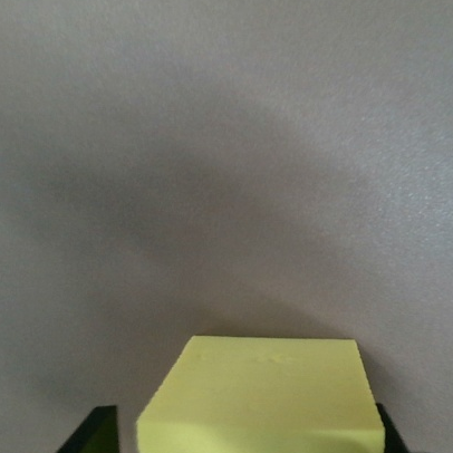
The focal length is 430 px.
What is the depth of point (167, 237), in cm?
15.8
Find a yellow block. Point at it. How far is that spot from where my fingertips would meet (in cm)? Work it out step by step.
Where the fingertips would meet: at (239, 414), depth ≈ 16.4 cm
Yellow block: at (259, 431), depth ≈ 10.1 cm
Ahead = object depth − fingertip depth = 10.1 − 16.4 = -6.3 cm
Right of the fingertips ≈ 0.9 cm
Down from the fingertips ≈ -1.9 cm
Distance = √(ahead² + right² + down²) = √((-6.3)² + 0.9² + (-1.9)²) = 6.6 cm
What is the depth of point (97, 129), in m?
0.153
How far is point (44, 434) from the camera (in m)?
0.176
